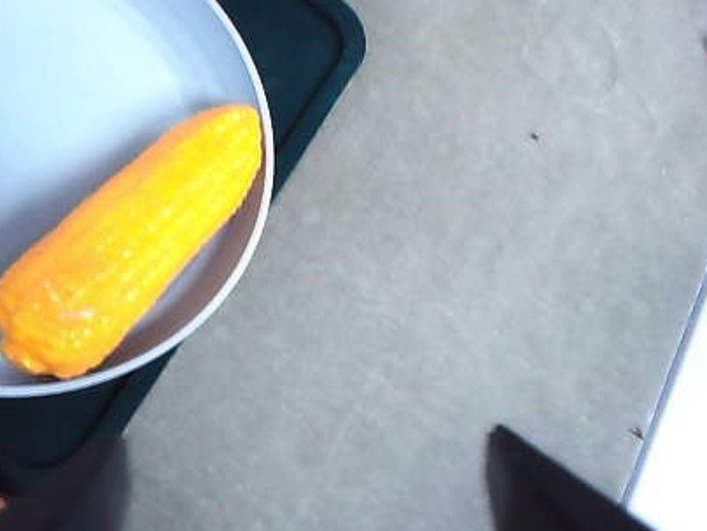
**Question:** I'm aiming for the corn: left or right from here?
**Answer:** left

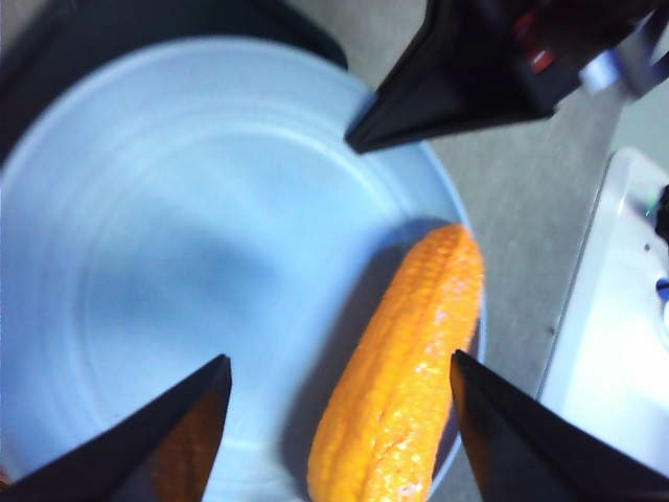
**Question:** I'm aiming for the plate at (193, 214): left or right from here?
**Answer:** left

